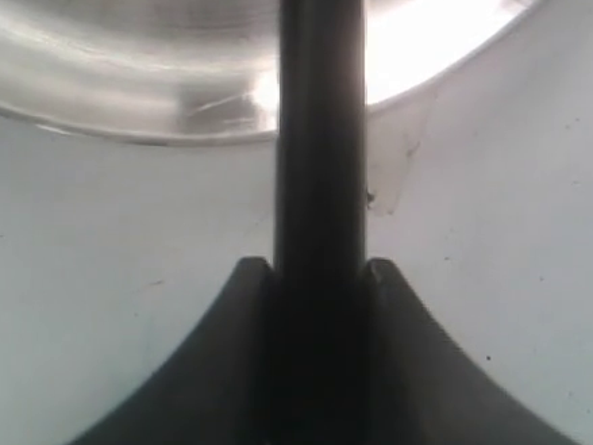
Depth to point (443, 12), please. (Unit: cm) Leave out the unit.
17.5
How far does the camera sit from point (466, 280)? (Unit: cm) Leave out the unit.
20.5
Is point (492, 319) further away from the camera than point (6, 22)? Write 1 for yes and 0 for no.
1
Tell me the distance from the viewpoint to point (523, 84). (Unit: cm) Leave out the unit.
18.2
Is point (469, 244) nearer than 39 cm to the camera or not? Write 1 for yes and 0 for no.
1
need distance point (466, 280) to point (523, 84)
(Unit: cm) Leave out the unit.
6.1
